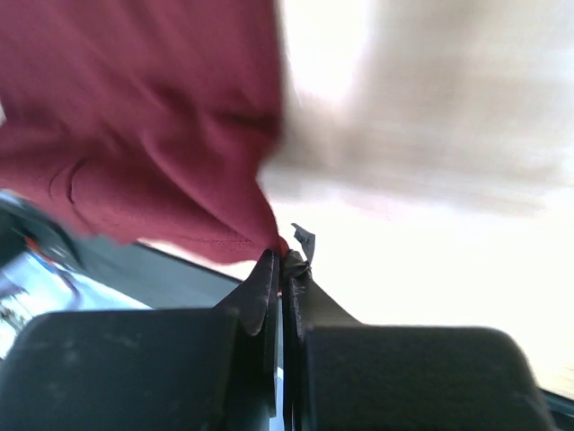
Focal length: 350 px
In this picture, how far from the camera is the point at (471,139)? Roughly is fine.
123 mm.
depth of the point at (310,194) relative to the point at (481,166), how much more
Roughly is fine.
49 mm.
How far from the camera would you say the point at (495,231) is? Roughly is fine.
141 mm.
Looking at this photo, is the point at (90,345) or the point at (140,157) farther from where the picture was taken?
The point at (140,157).
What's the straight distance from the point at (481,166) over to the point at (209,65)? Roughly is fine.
117 mm.
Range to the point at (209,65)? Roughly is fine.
152 mm.
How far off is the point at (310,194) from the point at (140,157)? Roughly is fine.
105 mm.
